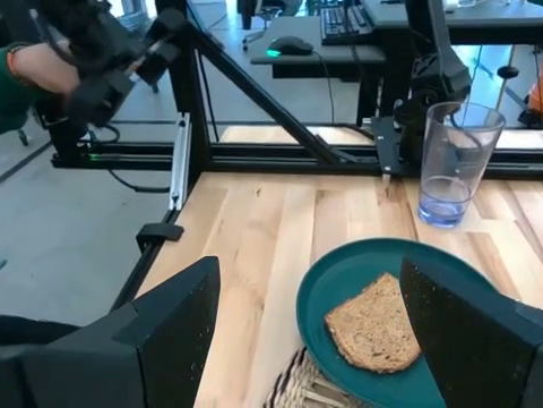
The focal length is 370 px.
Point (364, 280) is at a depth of 39 centimeters.
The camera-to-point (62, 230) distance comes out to 193 centimeters.
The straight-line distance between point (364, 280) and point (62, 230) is 194 centimeters.
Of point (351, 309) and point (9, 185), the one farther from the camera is point (9, 185).
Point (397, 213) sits 51 centimeters from the camera.
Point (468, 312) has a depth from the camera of 7 centimeters.
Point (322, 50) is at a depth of 99 centimeters.
